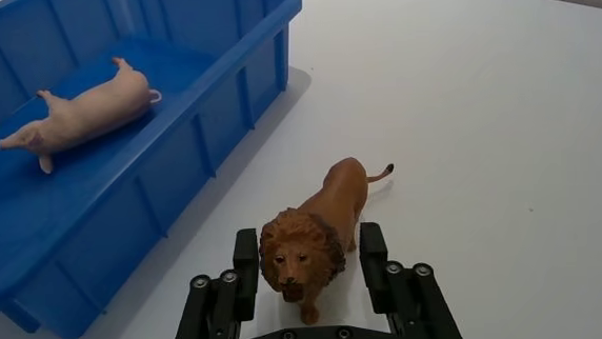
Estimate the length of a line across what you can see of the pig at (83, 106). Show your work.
True span ≈ 8.7 cm
Endpoints: (17, 149), (139, 72)
Span in the image = √((139 - 17)² + (149 - 72)²) = 144 px
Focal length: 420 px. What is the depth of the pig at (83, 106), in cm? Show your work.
Depth = focal length · true span / span in the image = 420 · 8.7 / 144 = 25.4 cm
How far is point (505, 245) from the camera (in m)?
0.226
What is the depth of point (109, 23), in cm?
34.3
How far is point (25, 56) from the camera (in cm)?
28.7
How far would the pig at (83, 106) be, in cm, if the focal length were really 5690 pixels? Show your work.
Depth = focal length · true span / span in the image = 5690 · 8.7 / 144 = 343.8 cm
